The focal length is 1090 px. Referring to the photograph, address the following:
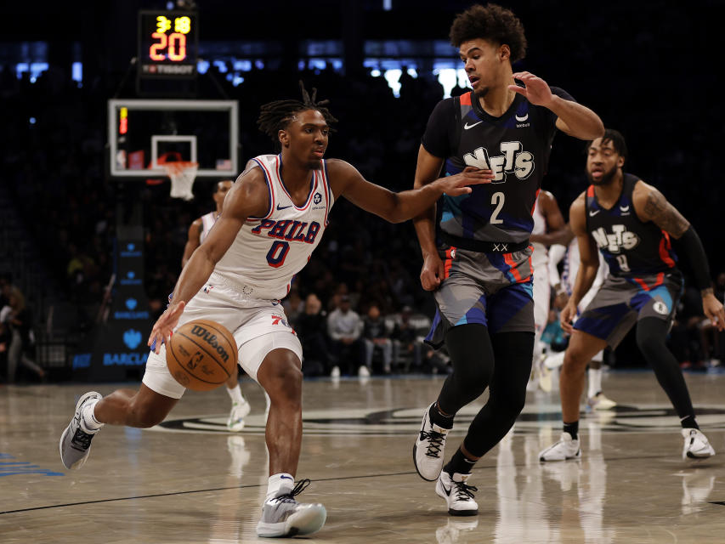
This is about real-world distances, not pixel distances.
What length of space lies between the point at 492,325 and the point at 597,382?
5.51 metres

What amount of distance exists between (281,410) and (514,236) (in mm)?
1366

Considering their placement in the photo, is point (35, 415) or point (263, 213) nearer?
point (263, 213)

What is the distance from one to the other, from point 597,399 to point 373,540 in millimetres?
6212

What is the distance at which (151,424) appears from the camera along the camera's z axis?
533 centimetres

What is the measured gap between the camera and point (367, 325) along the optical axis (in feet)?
53.4

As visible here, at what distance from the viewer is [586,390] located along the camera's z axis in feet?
41.5

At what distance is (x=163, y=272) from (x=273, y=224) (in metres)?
12.3

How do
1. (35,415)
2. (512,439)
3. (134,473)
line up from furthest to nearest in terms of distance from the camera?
(35,415)
(512,439)
(134,473)

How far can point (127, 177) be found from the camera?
13.6 metres

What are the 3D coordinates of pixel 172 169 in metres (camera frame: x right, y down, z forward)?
(-2.35, -1.26, 13.47)

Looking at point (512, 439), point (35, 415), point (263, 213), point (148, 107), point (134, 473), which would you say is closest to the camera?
point (263, 213)

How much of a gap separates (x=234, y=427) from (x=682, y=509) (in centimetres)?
432

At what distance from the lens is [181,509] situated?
515cm

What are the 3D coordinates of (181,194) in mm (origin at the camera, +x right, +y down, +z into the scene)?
(-2206, -948, 13325)

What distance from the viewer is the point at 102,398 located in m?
5.54

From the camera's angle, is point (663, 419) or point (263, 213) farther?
point (663, 419)

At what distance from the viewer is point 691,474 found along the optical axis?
6095 millimetres

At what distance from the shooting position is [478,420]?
5107mm

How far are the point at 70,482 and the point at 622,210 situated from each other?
12.2 ft

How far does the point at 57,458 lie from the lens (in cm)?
691

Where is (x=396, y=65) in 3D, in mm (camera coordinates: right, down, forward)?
(985, -5971, 31729)

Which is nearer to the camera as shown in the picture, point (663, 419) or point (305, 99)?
point (305, 99)
